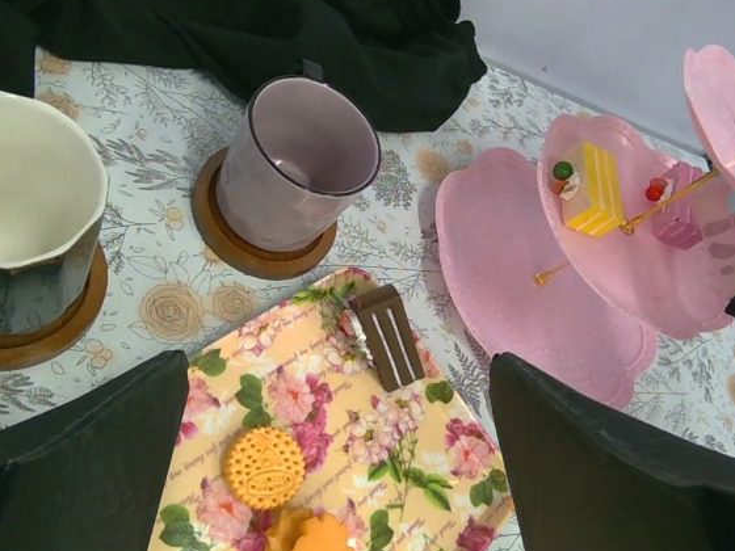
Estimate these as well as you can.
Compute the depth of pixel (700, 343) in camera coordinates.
0.633 meters
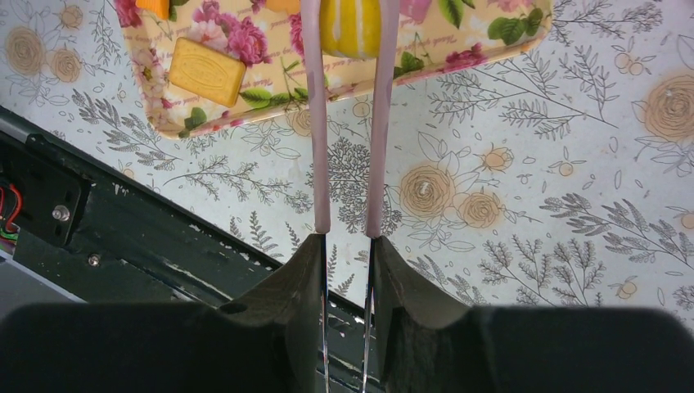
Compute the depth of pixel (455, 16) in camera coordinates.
0.239 meters
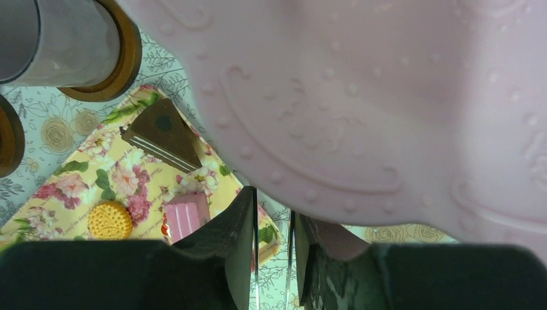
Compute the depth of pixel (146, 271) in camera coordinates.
0.034 meters
